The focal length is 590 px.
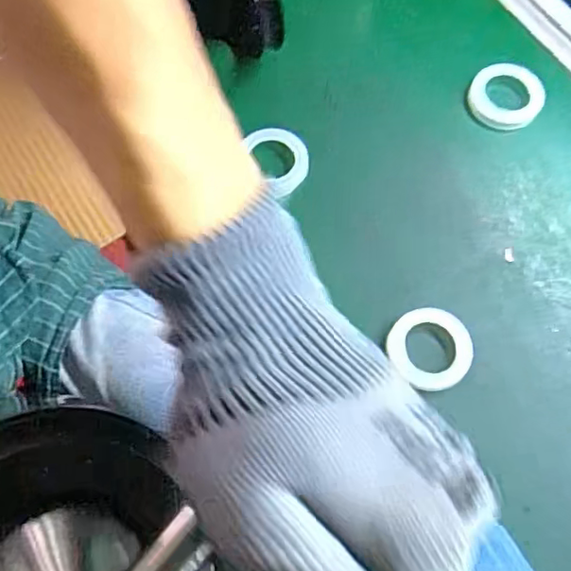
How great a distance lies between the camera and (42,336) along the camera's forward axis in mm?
340

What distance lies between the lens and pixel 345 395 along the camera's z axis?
0.530 feet

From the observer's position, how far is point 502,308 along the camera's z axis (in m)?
0.442

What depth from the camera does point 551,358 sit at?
16.83 inches

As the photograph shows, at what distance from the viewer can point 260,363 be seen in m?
0.163

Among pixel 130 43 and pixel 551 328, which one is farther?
pixel 551 328

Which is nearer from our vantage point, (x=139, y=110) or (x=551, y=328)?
(x=139, y=110)

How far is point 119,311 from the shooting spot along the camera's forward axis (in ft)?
1.175

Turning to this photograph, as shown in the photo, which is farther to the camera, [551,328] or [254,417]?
[551,328]

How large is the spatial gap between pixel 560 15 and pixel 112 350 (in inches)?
19.63

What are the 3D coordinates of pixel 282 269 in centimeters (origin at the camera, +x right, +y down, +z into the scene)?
(-0.1, -0.5, 17.8)

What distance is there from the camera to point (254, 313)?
0.168 m

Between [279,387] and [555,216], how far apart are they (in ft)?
1.242

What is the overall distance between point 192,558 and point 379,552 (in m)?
0.066

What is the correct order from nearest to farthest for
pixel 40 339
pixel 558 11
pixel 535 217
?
pixel 40 339 → pixel 535 217 → pixel 558 11

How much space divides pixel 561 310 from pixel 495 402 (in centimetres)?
8.4

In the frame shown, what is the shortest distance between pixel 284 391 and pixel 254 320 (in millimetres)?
22

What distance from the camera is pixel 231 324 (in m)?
0.166

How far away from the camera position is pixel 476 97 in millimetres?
493

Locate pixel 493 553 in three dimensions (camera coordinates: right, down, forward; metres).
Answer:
(0.093, 0.120, 0.266)

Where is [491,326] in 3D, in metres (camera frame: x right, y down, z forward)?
(0.152, 0.030, 0.440)

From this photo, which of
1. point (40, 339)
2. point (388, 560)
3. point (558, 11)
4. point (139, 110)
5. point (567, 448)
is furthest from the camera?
point (558, 11)

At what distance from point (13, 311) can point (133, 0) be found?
0.224 meters
